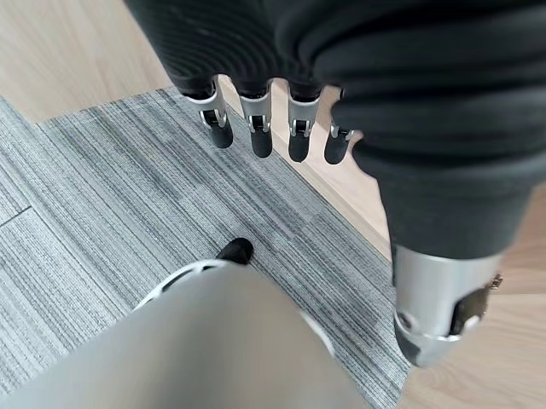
Point [94, 66] is less than 40 centimeters from camera, true?
=> no
Which one is more in the foreground, point [101, 309] or point [66, 142]?
=> point [101, 309]
Find the depth of point [107, 216].
=> 59.1 centimeters
Point [380, 327] is how far from the camera?
=> 60.6 centimeters
